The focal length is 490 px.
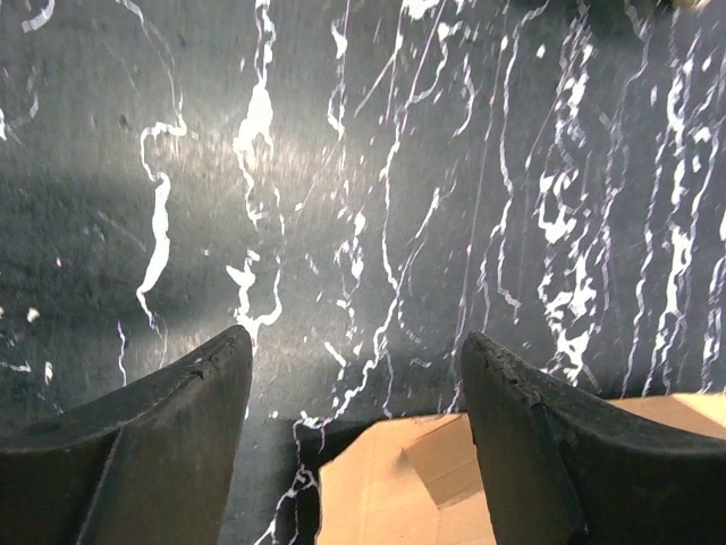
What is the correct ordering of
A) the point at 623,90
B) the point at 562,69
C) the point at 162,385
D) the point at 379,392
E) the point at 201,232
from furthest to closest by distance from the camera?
the point at 623,90 → the point at 562,69 → the point at 379,392 → the point at 201,232 → the point at 162,385

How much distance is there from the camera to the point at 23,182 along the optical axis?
0.592 ft

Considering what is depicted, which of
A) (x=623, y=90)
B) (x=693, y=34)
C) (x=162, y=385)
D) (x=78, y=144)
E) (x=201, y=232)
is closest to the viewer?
(x=162, y=385)

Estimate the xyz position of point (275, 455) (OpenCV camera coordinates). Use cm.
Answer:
(-4.3, 9.1, 24.1)

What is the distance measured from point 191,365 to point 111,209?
0.115 meters

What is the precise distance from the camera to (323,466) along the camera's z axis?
0.254 m

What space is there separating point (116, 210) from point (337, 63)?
0.117 metres

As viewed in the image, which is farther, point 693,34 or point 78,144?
point 693,34

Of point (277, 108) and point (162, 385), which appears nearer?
point (162, 385)

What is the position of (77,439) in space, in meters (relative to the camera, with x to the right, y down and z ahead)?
(-0.037, 0.022, 0.063)

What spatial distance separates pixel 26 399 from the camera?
0.191 m

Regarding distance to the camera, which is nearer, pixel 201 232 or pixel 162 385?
pixel 162 385

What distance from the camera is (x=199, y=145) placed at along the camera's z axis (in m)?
0.205

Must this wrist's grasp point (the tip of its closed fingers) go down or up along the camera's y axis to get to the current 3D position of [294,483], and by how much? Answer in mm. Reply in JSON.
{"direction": "down", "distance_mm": 88}

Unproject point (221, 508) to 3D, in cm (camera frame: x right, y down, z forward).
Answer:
(-3.4, 5.8, 11.9)

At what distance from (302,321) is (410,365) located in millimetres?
68

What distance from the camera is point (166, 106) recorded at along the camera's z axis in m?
0.197

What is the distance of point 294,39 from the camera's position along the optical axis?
0.708ft

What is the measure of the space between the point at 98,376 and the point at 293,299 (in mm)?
88

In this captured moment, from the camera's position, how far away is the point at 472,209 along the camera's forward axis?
0.890 feet

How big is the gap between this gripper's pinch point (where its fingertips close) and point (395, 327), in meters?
0.113

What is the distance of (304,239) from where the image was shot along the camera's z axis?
9.11 inches

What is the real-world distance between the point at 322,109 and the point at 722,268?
351mm

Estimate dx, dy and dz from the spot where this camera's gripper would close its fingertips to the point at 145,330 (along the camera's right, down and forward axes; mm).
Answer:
(-89, 6, 58)

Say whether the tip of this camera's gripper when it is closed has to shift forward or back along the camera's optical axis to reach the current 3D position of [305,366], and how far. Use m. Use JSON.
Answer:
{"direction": "forward", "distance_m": 0.092}

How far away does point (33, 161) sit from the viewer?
181 millimetres
